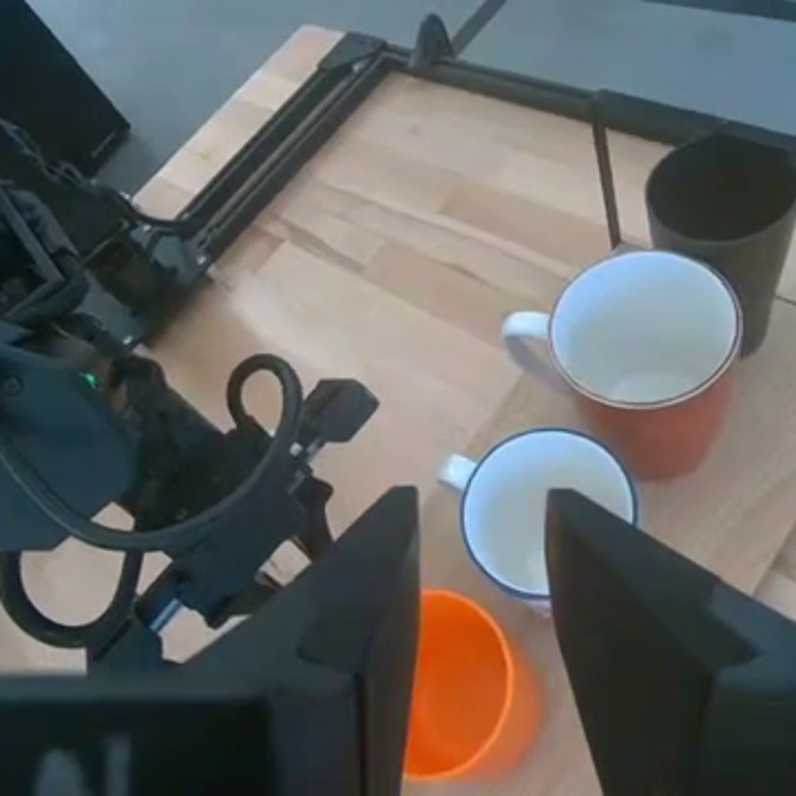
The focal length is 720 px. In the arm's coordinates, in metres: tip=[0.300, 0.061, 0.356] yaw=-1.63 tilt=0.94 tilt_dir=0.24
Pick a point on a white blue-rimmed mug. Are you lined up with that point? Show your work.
White blue-rimmed mug: pixel (542, 461)
Spot straight below the gripper: (691, 735)
Error right in the image ≈ -0.041 m
Error up in the image ≈ 0.114 m
Image right, in the arm's axes = (cos(yaw), sin(yaw)) = (cos(-1.63), sin(-1.63)) = (-0.059, -0.998)
Image up, in the arm's axes = (-sin(yaw), cos(yaw)) = (0.998, -0.059)
Move = error right * image right + error up * image up = -0.041 * (-0.059, -0.998) + 0.114 * (0.998, -0.059) = (0.116, 0.034) m
Goal = tip + move = (0.300, 0.061) + (0.116, 0.034) = (0.416, 0.095) m
Distance to move = sqrt(0.116^2 + 0.034^2) = 0.121 m
Lined up (within 0.02 m)? 0.121 >= 0.02, so no
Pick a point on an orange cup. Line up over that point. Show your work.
Orange cup: pixel (478, 708)
Spot straight below the gripper: (691, 735)
Error right in the image ≈ -0.107 m
Error up in the image ≈ 0.012 m
Image right, in the arm's axes = (cos(yaw), sin(yaw)) = (cos(-1.63), sin(-1.63)) = (-0.059, -0.998)
Image up, in the arm's axes = (-sin(yaw), cos(yaw)) = (0.998, -0.059)
Move = error right * image right + error up * image up = -0.107 * (-0.059, -0.998) + 0.012 * (0.998, -0.059) = (0.018, 0.106) m
Goal = tip + move = (0.300, 0.061) + (0.018, 0.106) = (0.318, 0.167) m
Distance to move = sqrt(0.018^2 + 0.106^2) = 0.108 m
Lined up to begin with (within 0.02 m)? 0.108 >= 0.02, so no
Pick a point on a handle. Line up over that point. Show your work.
Handle: pixel (527, 323)
Spot straight below the gripper: (691, 735)
Error right in the image ≈ -0.044 m
Error up in the image ≈ 0.203 m
Image right, in the arm's axes = (cos(yaw), sin(yaw)) = (cos(-1.63), sin(-1.63)) = (-0.059, -0.998)
Image up, in the arm's axes = (-sin(yaw), cos(yaw)) = (0.998, -0.059)
Move = error right * image right + error up * image up = -0.044 * (-0.059, -0.998) + 0.203 * (0.998, -0.059) = (0.205, 0.032) m
Goal = tip + move = (0.300, 0.061) + (0.205, 0.032) = (0.505, 0.093) m
Distance to move = sqrt(0.205^2 + 0.032^2) = 0.207 m
Lined up to begin with (within 0.02 m)? 0.207 >= 0.02, so no
